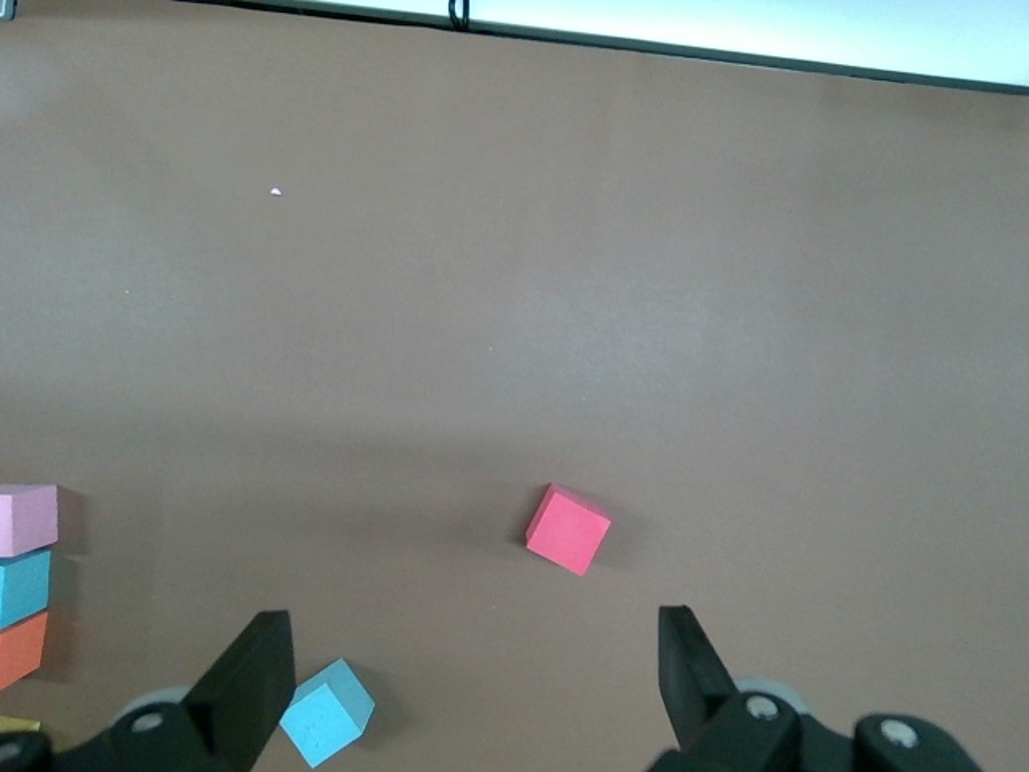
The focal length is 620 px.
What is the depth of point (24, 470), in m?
0.646
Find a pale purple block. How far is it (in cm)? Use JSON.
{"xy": [26, 505], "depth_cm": 60.7}
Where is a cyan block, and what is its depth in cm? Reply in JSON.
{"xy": [327, 716], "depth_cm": 58.1}
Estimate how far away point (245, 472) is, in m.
0.642
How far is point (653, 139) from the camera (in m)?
0.632
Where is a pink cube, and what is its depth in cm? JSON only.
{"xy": [566, 531], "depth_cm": 57.8}
